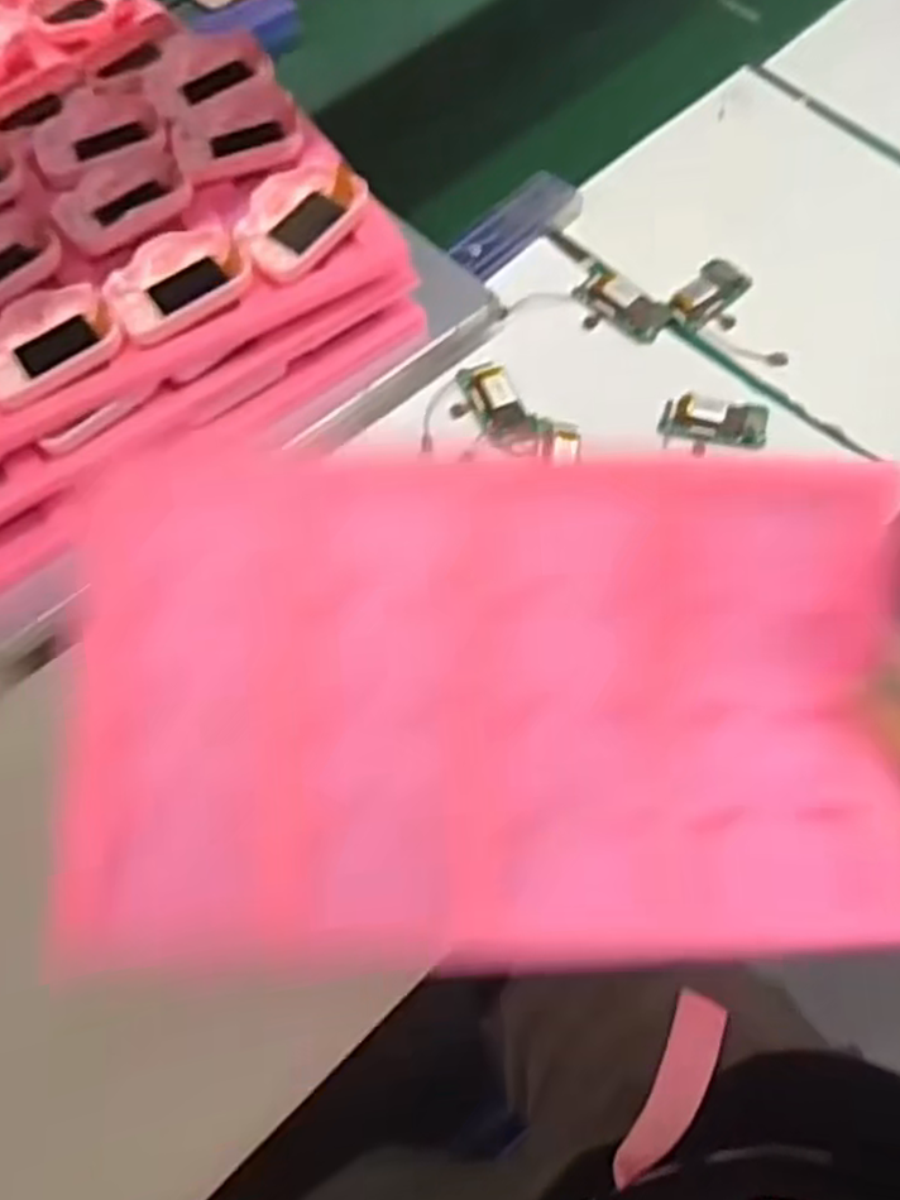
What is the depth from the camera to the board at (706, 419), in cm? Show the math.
Edges: (660, 416), (767, 436)
Physical span parallel to the image plane: about 7.7 cm
Span in the image = sqrt((767 - 660)^2 + (436 - 416)^2) = 109 px
Focal length: about 890 px
Distance from the camera = focal length * physical span / span in the image = 890 * 7.7 / 109 = 62.9 cm
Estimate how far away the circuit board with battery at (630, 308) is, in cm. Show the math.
Edges: (580, 283), (660, 333)
Physical span parallel to the image plane: about 7.1 cm
Span in the image = sqrt((660 - 580)^2 + (333 - 283)^2) = 94 px
Distance from the camera = focal length * physical span / span in the image = 890 * 7.1 / 94 = 67.2 cm
